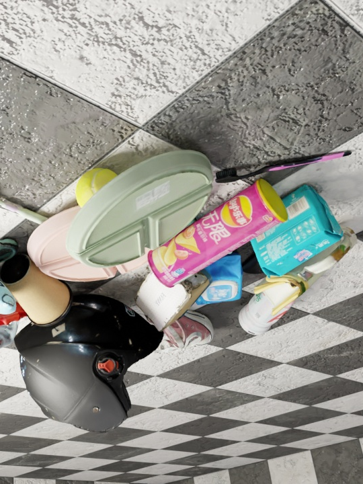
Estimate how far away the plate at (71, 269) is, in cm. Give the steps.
Edges: (27, 252), (145, 252)
Physical size across the view ≈ 18.8 cm
Size in the image = 145 - 27 = 118 px
Focal length ≈ 620 px
Distance from the camera = focal length * physical size / size in the image = 620 * 18.8 / 118 = 98.8 cm
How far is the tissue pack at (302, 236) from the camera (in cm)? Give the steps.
Edges: (255, 254), (329, 208)
Physical size across the view ≈ 13.2 cm
Size in the image = sqrt((329 - 255)^2 + (254 - 208)^2) = 87 px
Distance from the camera = focal length * physical size / size in the image = 620 * 13.2 / 87 = 94.1 cm
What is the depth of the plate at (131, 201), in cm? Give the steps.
Edges: (68, 253), (211, 165)
Physical size across the view ≈ 23.0 cm
Size in the image = sqrt((211 - 68)^2 + (253 - 165)^2) = 168 px
Distance from the camera = focal length * physical size / size in the image = 620 * 23.0 / 168 = 84.9 cm
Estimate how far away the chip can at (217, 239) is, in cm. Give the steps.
Edges: (151, 270), (279, 195)
Physical size across the view ≈ 22.2 cm
Size in the image = sqrt((279 - 151)^2 + (270 - 195)^2) = 148 px
Distance from the camera = focal length * physical size / size in the image = 620 * 22.2 / 148 = 93.0 cm
